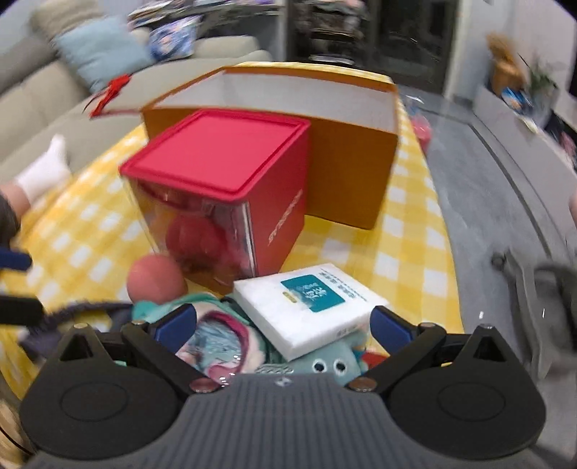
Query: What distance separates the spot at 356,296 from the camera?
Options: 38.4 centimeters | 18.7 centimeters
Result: 18.7 centimeters
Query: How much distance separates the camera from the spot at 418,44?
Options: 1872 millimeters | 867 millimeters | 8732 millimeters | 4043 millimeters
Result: 1872 millimeters
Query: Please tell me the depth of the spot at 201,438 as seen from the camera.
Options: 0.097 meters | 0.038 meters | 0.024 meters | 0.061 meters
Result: 0.038 meters
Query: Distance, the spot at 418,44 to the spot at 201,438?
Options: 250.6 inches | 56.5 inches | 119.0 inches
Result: 119.0 inches
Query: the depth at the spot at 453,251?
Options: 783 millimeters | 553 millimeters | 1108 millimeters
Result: 783 millimeters
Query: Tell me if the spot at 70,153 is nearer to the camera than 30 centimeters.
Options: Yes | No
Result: No
